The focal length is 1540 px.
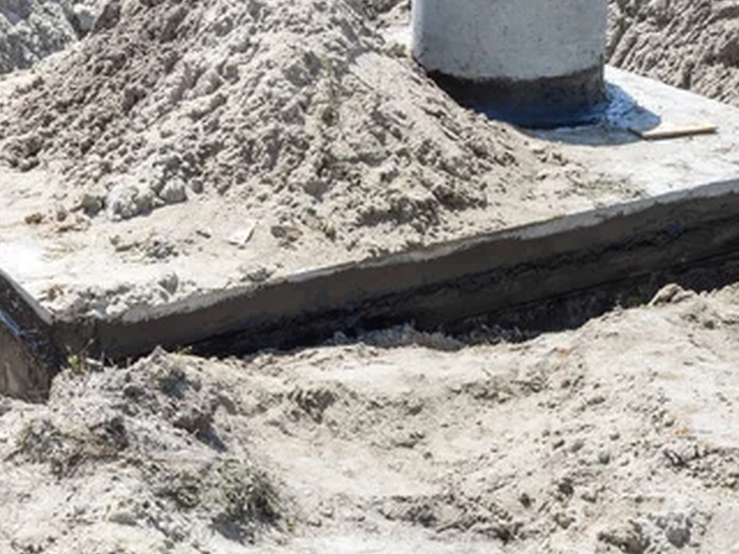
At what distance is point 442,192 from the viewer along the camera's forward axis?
6531 millimetres

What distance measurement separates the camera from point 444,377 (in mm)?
5745

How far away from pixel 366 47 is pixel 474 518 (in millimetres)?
2952

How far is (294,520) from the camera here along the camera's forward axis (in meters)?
4.65

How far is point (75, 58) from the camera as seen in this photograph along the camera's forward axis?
7643 mm

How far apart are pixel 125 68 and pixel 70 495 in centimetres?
322

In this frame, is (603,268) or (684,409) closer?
(684,409)

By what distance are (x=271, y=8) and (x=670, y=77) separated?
326cm

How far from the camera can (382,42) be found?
7351 mm

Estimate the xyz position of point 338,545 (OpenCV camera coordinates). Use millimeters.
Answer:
(-91, 790, 4554)

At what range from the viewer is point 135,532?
13.9 ft

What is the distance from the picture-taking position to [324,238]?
625cm

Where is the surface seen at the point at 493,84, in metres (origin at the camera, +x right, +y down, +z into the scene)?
(0.61, -0.95, 7.53)

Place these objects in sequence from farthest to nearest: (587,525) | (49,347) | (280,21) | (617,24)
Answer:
(617,24)
(280,21)
(49,347)
(587,525)

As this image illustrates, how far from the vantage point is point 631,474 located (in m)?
4.75

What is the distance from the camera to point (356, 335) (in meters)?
6.26

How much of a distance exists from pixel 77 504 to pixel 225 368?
4.22ft

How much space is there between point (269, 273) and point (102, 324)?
68cm

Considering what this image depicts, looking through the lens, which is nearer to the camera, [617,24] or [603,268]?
[603,268]

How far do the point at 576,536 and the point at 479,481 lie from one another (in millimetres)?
569

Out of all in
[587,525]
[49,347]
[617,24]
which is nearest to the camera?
[587,525]

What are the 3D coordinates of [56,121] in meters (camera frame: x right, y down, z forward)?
(-1.46, -0.73, 7.21)

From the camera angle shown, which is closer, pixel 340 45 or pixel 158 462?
pixel 158 462
